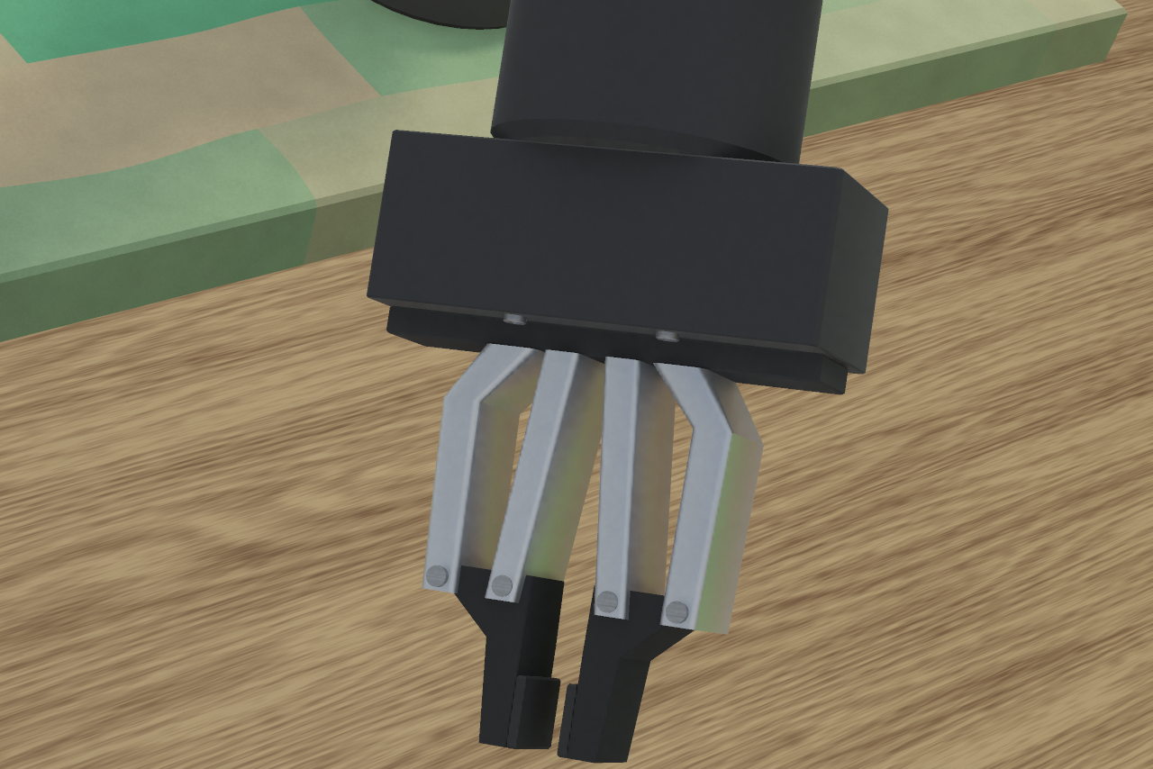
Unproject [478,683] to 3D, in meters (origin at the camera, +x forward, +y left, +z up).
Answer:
(1.952, 0.074, -0.226)

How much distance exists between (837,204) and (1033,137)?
2.28 meters

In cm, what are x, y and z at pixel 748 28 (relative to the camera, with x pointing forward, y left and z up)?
(52.8, -3.5, 7.3)

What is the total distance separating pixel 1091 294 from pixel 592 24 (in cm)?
209.3

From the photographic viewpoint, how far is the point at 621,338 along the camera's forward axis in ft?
1.77

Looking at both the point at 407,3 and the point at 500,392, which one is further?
the point at 407,3

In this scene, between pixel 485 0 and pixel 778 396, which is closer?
pixel 485 0

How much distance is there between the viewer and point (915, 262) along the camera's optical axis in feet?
8.26

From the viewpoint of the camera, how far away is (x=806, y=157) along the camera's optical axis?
2.60 meters

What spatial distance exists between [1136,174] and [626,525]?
2306 mm

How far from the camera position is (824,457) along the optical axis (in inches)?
88.94

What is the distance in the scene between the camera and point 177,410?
6.835 feet

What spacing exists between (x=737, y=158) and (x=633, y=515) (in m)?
0.08

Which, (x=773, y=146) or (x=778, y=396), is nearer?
(x=773, y=146)

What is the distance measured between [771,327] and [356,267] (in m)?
1.78

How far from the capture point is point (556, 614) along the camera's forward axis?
0.56m

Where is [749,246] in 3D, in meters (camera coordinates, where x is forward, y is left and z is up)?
(0.521, -0.035, 0.028)

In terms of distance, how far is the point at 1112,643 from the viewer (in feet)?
7.16

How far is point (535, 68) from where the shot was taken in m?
0.53

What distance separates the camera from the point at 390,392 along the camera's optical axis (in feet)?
7.12

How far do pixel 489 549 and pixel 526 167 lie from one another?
8.4cm

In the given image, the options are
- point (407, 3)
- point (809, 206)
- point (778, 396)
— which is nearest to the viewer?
point (809, 206)

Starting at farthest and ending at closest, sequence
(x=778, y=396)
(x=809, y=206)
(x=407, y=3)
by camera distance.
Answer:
(x=778, y=396)
(x=407, y=3)
(x=809, y=206)
